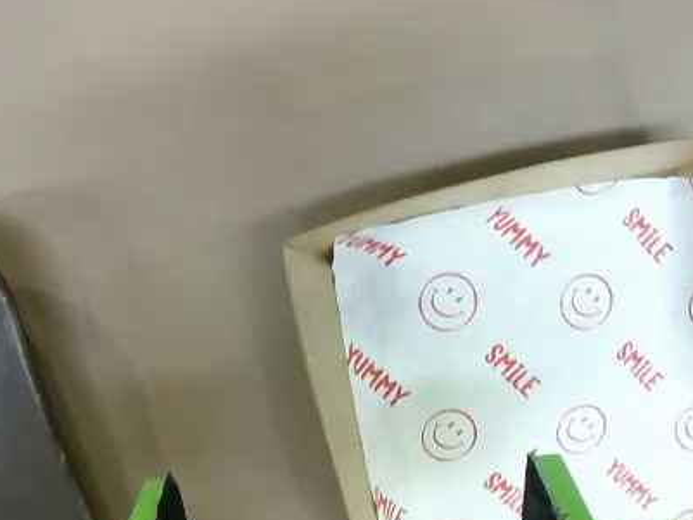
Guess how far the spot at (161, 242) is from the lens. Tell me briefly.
The distance from the camera to the spot at (161, 242) is 183 mm.
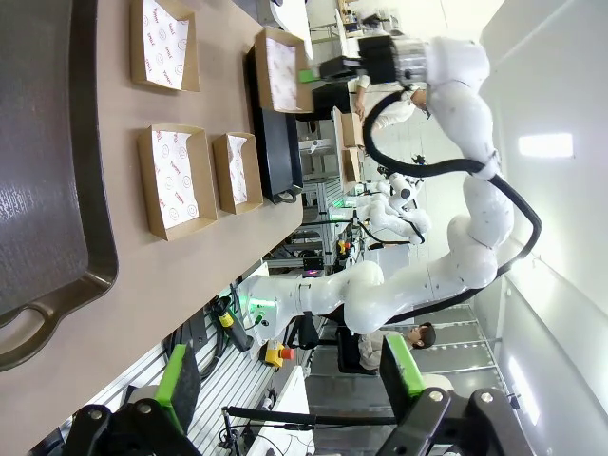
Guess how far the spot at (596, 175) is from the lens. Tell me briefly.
The distance from the camera to the spot at (596, 175) is 1787 mm.
